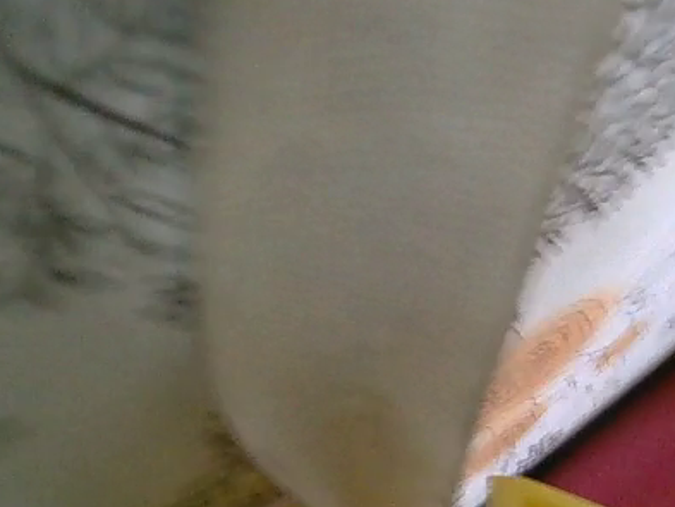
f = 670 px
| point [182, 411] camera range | 0.053 meters |
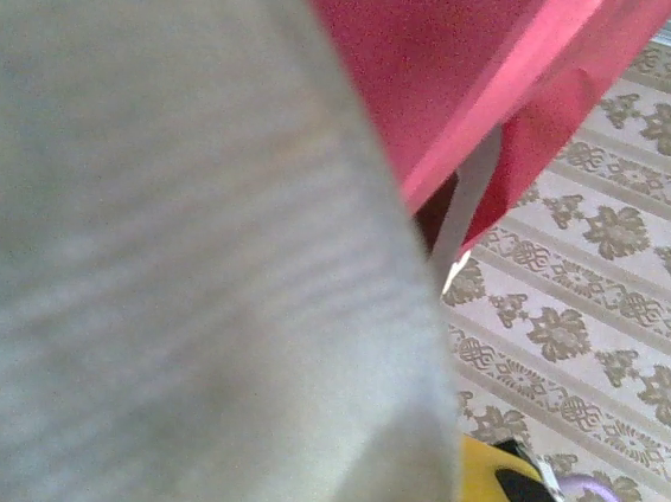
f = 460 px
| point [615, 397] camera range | 0.527 meters |
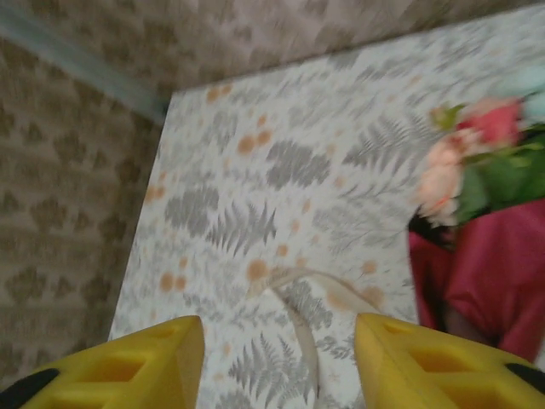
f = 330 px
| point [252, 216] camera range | 0.572 meters |
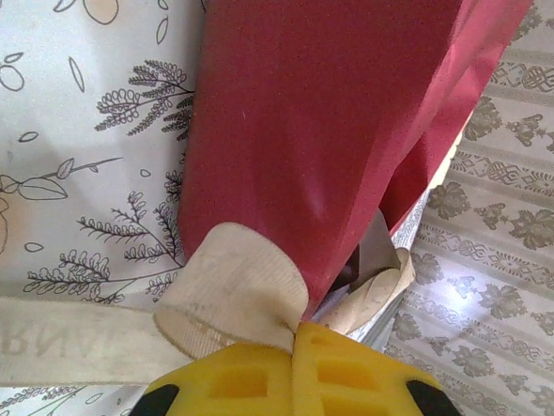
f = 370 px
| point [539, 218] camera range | 0.547 meters |
